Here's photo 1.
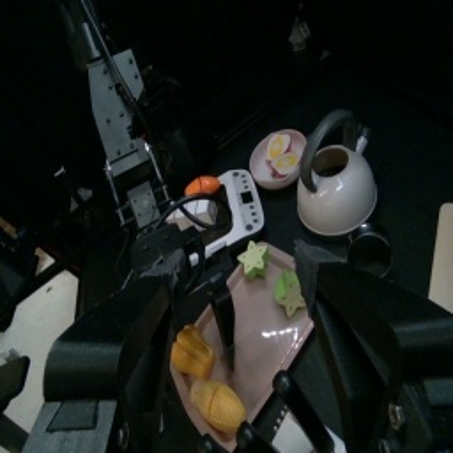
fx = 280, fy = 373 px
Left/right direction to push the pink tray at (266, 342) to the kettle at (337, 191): right.
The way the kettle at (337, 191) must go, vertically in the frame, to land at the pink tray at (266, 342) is down.
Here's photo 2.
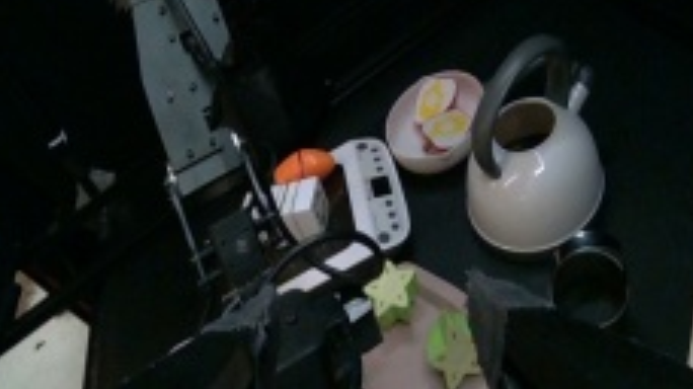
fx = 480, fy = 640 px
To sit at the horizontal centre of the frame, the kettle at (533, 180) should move left.
